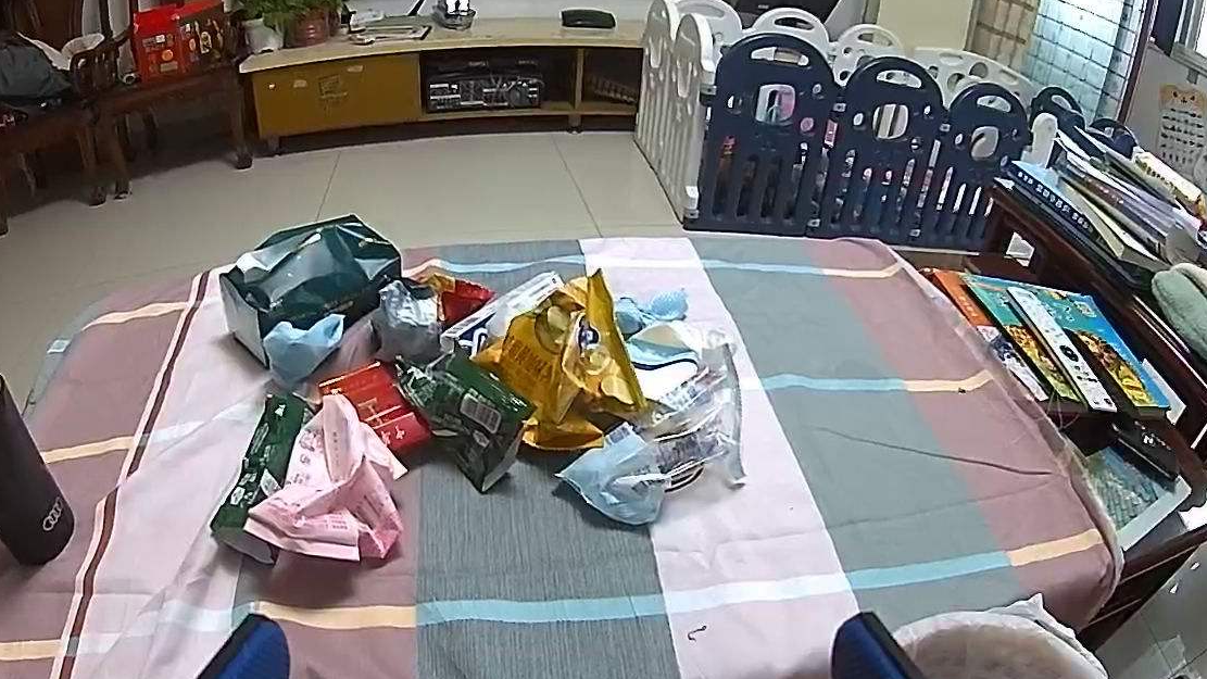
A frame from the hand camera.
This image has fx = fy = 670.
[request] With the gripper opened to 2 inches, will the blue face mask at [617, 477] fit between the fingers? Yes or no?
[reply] No.
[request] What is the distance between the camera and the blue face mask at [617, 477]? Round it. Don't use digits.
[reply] Eighteen inches.
